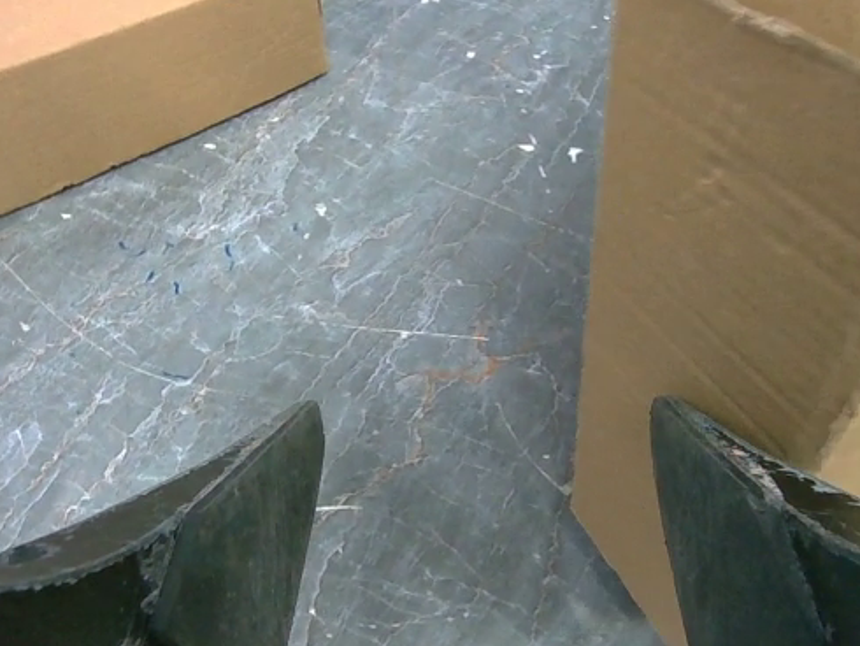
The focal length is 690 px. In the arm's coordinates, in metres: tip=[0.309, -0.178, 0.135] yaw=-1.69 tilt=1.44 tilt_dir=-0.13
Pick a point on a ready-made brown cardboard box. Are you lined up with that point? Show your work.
Ready-made brown cardboard box: pixel (815, 269)
Where the gripper would land, going straight down: (462, 552)
Offset right in the image ≈ 0.047 m
Offset up in the image ≈ -0.003 m
Image right, in the arm's axes = (cos(yaw), sin(yaw)) = (cos(-1.69), sin(-1.69)) = (-0.119, -0.993)
Image up, in the arm's axes = (-sin(yaw), cos(yaw)) = (0.993, -0.119)
Move = offset right × image right + offset up × image up = 0.047 × (-0.119, -0.993) + (-0.003) × (0.993, -0.119) = (-0.009, -0.046) m
New position = tip + move = (0.309, -0.178) + (-0.009, -0.046) = (0.300, -0.224) m
Length of the move = √((-0.009)² + (-0.046)²) = 0.047 m
Lined up (within 0.02 m)? 0.047 ≥ 0.02, so no
